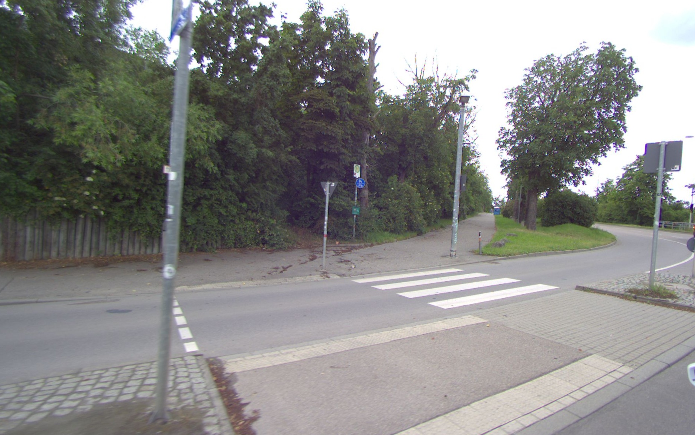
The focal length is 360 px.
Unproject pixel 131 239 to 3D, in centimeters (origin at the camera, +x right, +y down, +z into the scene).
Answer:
(-628, 61, 1066)

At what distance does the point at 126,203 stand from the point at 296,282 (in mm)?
5771

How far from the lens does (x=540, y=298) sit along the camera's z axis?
677cm

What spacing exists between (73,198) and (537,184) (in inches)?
1169

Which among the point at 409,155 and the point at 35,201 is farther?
the point at 409,155

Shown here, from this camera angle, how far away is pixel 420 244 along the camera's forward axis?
1593 centimetres

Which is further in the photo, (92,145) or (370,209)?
(370,209)

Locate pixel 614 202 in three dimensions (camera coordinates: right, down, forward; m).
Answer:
(49.00, -2.55, 66.28)

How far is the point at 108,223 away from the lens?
10.2m

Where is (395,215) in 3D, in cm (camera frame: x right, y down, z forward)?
(264, -12, 1983)

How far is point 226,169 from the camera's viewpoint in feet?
39.5

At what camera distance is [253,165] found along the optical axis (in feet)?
43.1

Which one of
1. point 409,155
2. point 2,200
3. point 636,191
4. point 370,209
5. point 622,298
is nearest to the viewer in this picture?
point 622,298

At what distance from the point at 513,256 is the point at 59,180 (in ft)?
46.7

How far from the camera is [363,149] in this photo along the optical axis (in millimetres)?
16272

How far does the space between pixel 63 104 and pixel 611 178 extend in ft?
244

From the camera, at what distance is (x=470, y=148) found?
4962cm

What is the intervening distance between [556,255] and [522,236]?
5.53m

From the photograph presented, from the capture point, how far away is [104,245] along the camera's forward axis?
10.2m

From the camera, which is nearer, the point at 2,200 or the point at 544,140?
the point at 2,200

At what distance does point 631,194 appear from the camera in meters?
60.3

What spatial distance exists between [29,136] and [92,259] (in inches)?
147

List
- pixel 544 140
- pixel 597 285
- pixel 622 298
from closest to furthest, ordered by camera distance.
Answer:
pixel 622 298
pixel 597 285
pixel 544 140
